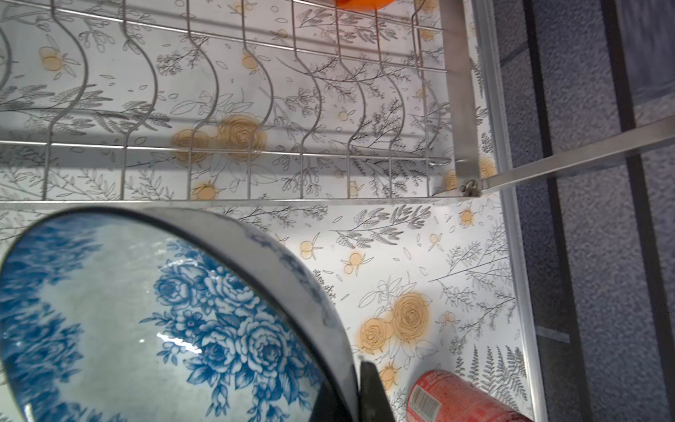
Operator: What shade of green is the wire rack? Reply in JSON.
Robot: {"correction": "The wire rack is not green", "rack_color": "silver"}
Operator: Which is closest to the camera between the blue-white floral bowl located at 155,334 and the point at 397,394?
Robot: the blue-white floral bowl located at 155,334
Operator: From the camera, how far is the point at 493,103 in meters?
Robot: around 0.404 m
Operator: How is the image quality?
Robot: The image is fairly well lit but slightly soft, with some glare on shiny surfaces.
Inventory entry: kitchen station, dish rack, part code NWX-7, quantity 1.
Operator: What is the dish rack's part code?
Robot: The dish rack's part code is NWX-7.
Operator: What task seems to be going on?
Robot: The gripper seems to be moving a bowl near a wire dish rack.
